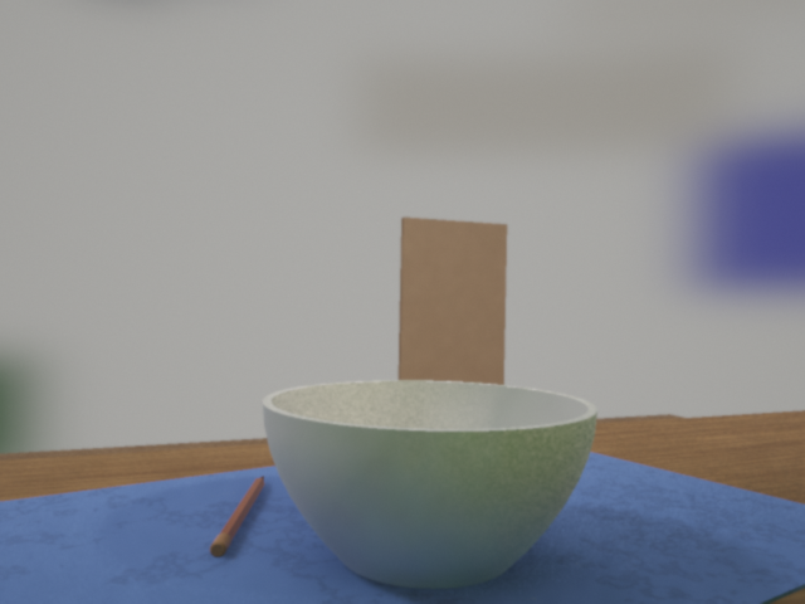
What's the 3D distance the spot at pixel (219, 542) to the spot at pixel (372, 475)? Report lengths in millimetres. 118
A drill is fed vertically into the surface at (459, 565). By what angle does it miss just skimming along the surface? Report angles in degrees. 38
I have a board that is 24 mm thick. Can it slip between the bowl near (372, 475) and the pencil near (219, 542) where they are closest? yes
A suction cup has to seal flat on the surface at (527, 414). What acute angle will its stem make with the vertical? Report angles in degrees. 78
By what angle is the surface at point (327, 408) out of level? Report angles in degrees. 78
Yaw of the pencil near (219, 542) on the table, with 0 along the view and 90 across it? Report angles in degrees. 2
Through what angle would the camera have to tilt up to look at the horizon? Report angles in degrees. 0
